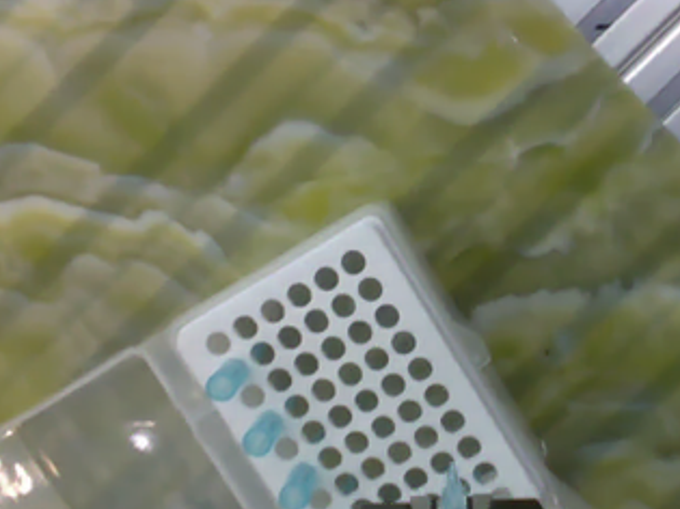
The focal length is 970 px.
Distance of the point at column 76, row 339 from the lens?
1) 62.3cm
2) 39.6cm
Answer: 2
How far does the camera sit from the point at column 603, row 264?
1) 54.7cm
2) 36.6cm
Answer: 2
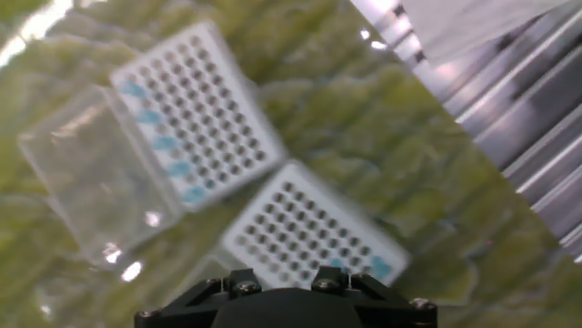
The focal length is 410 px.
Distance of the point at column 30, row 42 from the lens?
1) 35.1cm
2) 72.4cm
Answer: 1
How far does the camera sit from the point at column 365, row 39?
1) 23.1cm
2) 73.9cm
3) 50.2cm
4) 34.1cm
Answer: 4
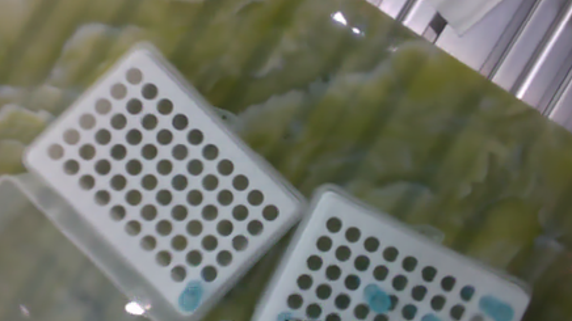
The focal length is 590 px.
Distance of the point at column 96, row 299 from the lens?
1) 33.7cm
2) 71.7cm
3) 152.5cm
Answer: 1
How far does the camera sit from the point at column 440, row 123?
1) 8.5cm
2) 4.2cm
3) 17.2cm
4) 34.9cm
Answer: 4
